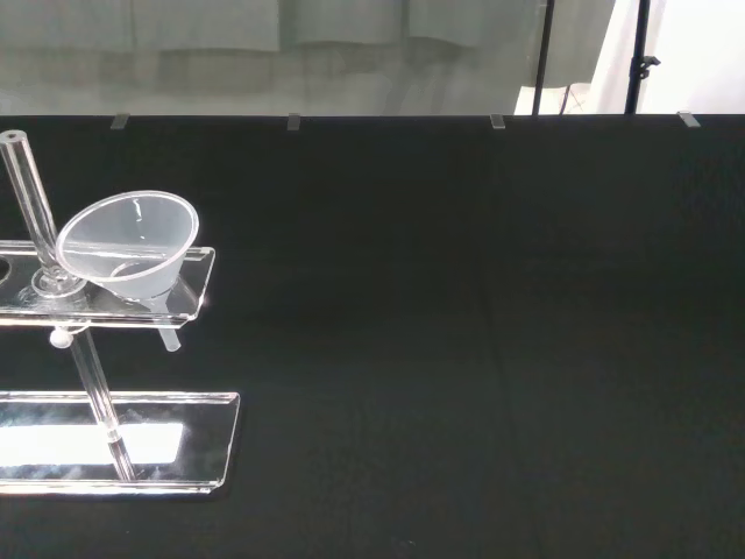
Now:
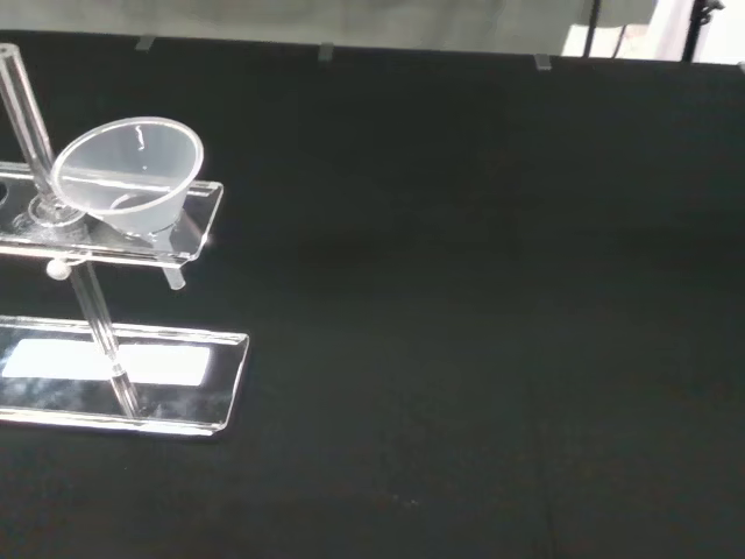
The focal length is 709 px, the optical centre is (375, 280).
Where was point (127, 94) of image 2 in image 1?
[105, 172]
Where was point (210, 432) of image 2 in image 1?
[208, 490]
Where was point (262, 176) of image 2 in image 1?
[241, 241]
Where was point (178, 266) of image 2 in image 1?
[176, 327]
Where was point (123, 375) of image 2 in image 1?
[119, 441]
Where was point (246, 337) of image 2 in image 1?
[237, 395]
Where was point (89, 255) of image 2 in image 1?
[89, 322]
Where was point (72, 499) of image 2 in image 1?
out of view
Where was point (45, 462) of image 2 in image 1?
[48, 531]
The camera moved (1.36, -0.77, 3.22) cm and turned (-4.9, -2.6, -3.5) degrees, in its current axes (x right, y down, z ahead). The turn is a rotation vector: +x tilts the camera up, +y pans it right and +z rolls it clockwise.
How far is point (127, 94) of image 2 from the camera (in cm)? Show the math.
Match in image 1: (105, 172)
Lens distortion: small
With the camera's turn undone = (105, 172) rotated by (4.9, 2.6, 3.5) degrees = (146, 96)
Shift in x = 146 - 127 = 19 px
Pixels from centre = 146 - 375 = -229 px
Depth = (focal length * move right - pixels from centre * move ahead) / shift = (709 * 1.36 - (-229) * 3.22) / 19 = (964.24 - (-737.38)) / 19 = 1701.62 / 19 = 89.6 cm
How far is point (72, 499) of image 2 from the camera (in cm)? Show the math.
Match in image 1: out of view, so can't triangulate
Estimated depth: about 50.7 cm
